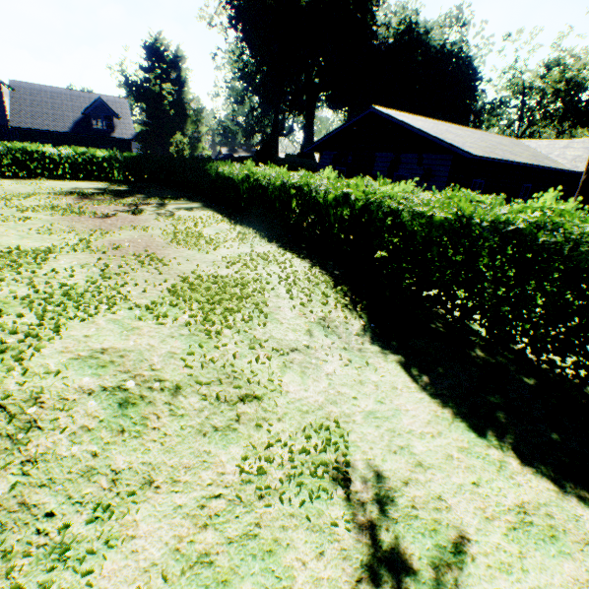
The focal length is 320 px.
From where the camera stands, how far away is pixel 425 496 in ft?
12.6

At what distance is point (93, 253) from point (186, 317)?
14.1 ft

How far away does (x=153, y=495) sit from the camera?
3.46 metres

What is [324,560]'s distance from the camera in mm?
3111

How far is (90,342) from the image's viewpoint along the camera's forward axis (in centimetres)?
462

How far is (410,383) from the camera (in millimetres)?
5788

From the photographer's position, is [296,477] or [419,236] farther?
[419,236]

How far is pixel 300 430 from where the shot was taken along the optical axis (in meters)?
4.52

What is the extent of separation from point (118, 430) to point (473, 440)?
15.8ft

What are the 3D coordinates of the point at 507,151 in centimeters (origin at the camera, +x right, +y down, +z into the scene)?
(1132, -764, 1684)

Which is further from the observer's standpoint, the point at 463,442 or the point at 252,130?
the point at 252,130

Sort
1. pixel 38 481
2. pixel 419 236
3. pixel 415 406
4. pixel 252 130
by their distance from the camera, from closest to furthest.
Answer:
pixel 38 481 < pixel 415 406 < pixel 419 236 < pixel 252 130

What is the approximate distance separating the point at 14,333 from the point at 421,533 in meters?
5.87

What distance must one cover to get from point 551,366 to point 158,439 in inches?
261

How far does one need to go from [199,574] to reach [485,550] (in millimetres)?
2861

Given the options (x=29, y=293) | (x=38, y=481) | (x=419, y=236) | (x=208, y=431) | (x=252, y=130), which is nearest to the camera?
(x=38, y=481)

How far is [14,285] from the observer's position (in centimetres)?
607

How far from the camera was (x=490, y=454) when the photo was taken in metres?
4.51

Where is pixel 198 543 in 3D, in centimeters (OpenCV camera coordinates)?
(-94, 243, 312)

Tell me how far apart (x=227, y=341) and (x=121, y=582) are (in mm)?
3061

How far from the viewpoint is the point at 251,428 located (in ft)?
14.2

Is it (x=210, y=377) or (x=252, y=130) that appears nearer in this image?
(x=210, y=377)

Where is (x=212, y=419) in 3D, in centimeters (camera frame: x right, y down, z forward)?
(-110, 166, 422)
